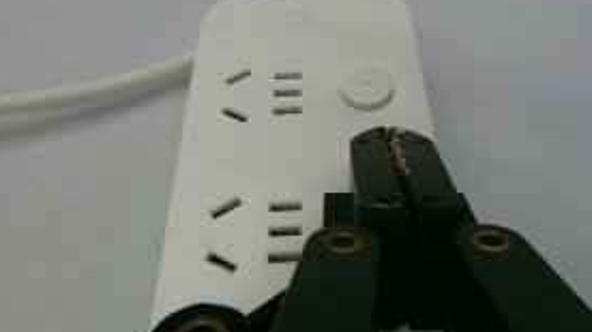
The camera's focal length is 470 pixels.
With a dark bar growing down from the image's top, would the white power strip stay uncovered longer than the round button seen at (x=370, y=88)? Answer: yes
Starting a slow downward pan at the top of the picture, which would a viewer see before the other: the round button seen at (x=370, y=88) or the white power strip? Answer: the round button
